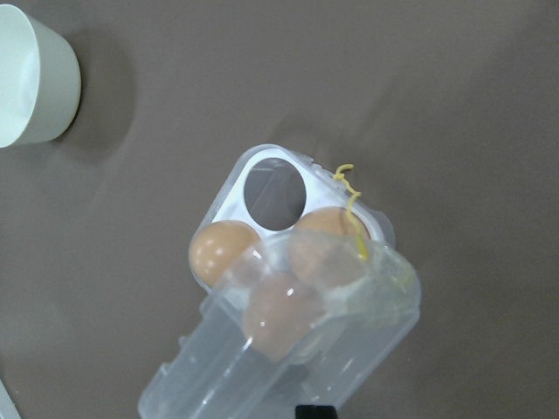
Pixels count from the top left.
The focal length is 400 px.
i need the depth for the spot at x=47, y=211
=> ~39.0 centimeters
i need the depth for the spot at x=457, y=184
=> ~21.3 centimeters
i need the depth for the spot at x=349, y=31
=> ~23.8 centimeters
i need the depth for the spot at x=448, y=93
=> ~21.3 centimeters
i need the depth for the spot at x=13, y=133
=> ~38.3 centimeters
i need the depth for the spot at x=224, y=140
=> ~28.5 centimeters
